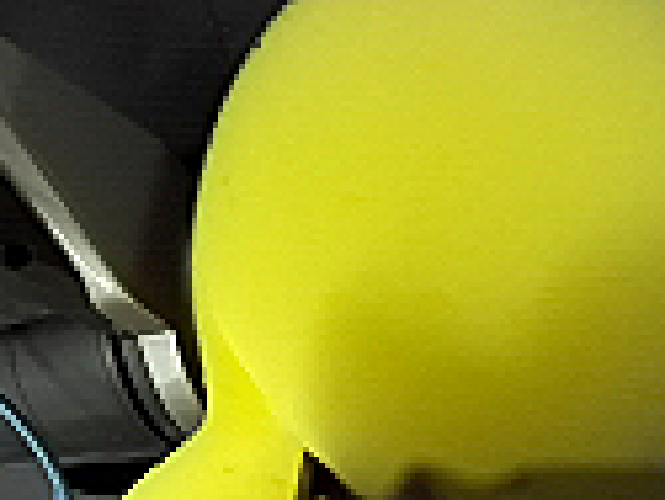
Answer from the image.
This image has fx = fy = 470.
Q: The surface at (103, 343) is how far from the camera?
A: 0.172 m, roughly.
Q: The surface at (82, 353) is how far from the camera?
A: 0.174 m, roughly.
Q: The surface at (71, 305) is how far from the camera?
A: 0.147 m, roughly.
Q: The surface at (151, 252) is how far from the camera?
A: 0.163 m, roughly.
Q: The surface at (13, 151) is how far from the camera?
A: 0.134 m, roughly.
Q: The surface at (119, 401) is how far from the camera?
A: 0.174 m, roughly.
